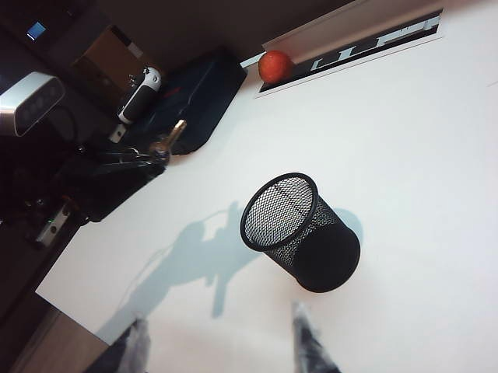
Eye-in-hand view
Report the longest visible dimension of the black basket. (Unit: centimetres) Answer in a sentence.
Lengthwise, the black basket comes in at around 12.9 centimetres.
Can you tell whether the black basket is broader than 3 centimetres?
yes
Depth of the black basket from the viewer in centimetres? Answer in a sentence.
The depth of the black basket is 39.3 centimetres.
